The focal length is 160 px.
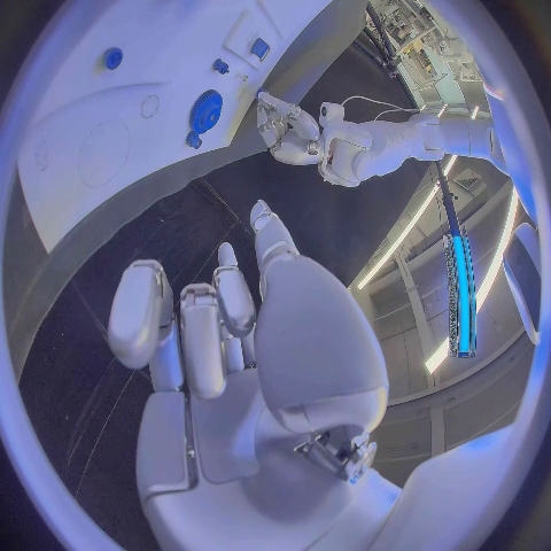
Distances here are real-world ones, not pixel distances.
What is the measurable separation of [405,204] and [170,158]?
5.346ft

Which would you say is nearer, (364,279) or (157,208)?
(157,208)

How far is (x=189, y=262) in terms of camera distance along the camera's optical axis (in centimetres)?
70.0

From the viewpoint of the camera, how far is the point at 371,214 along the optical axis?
3.376 ft

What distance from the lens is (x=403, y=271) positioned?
216.5 cm

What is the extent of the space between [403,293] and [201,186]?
3255mm

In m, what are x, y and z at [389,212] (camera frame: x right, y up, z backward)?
(1.003, 0.419, -1.037)

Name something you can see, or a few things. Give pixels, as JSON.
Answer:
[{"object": "board", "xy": [92, 161]}]

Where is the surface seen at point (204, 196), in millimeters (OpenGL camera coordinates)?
(-335, 321, -715)

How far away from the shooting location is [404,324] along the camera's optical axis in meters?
2.105

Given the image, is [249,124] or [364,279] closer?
[249,124]

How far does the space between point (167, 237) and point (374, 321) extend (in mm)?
3257

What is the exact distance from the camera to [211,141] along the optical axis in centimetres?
26.1

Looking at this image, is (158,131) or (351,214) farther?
(351,214)

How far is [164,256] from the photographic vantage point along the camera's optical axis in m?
0.622

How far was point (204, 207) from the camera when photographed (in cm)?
72.5

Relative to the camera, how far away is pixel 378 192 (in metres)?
0.956

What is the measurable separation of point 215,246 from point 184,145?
0.600 m
